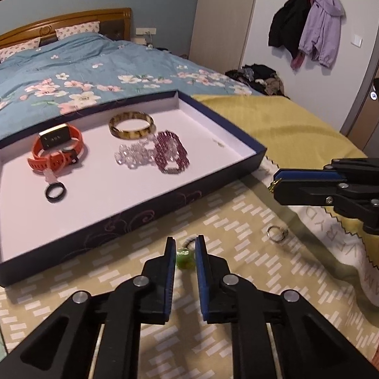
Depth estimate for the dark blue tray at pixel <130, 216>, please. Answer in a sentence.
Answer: The depth is 0.138 m.
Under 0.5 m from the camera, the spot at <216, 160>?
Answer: Yes.
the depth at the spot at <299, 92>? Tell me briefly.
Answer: 1.351 m, roughly.
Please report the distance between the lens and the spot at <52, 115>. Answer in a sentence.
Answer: The depth is 0.358 m.
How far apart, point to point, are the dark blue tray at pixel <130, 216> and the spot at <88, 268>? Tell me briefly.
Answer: Straight line: 0.053 m.
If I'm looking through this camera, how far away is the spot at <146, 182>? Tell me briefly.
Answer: 0.192 m.
